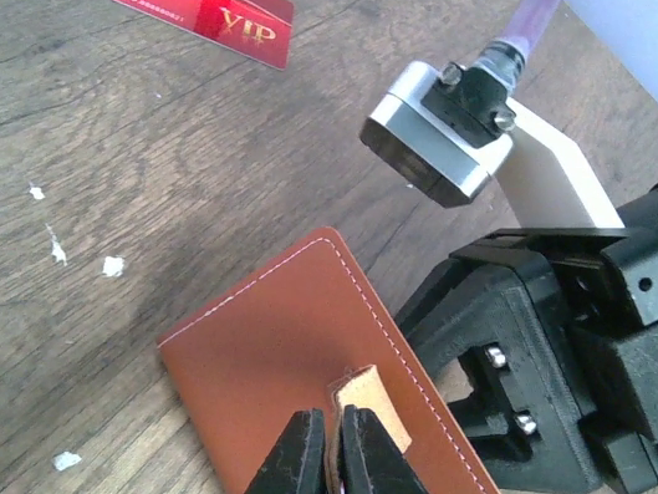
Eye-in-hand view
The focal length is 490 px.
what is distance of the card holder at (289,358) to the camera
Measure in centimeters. Roughly 13.4 cm.
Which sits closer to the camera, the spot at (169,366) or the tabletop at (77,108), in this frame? The spot at (169,366) is nearer the lens.
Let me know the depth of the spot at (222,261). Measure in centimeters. Looks like 19.0 cm.
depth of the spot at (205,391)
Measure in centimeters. Its depth is about 14.7 cm.
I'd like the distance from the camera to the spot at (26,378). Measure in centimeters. About 14.4 cm from the camera.
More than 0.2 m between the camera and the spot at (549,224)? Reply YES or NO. NO
